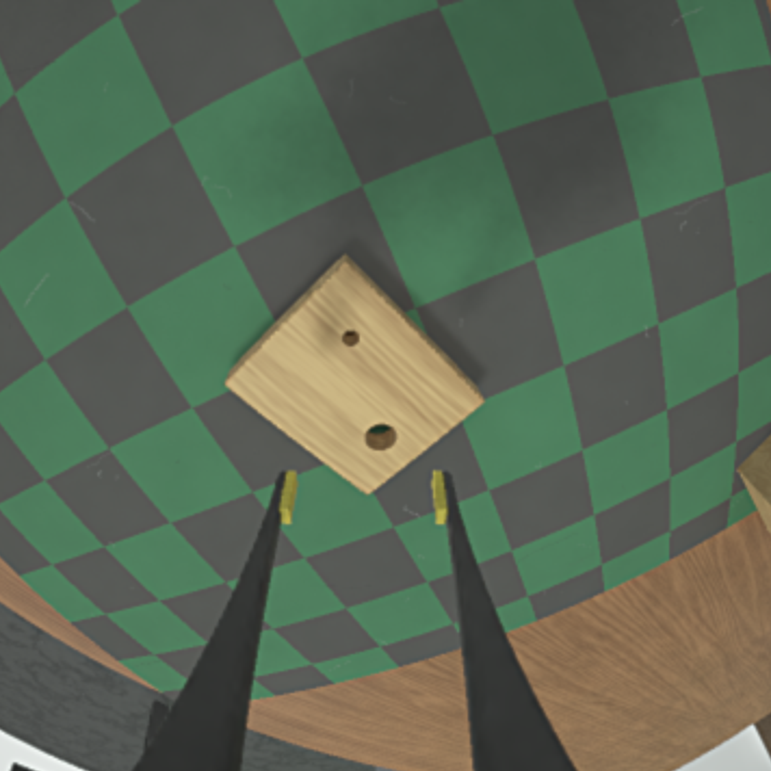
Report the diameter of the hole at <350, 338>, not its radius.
6 millimeters.

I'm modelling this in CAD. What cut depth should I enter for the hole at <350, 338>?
9 millimeters.

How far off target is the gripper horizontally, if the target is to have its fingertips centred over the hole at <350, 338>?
24 millimeters.

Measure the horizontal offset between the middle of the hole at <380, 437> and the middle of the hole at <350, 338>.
39 millimeters.

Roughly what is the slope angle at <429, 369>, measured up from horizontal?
1 deg.

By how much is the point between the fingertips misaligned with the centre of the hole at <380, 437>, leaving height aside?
16 millimeters.

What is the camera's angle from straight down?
28 deg.

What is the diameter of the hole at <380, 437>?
12 millimeters.

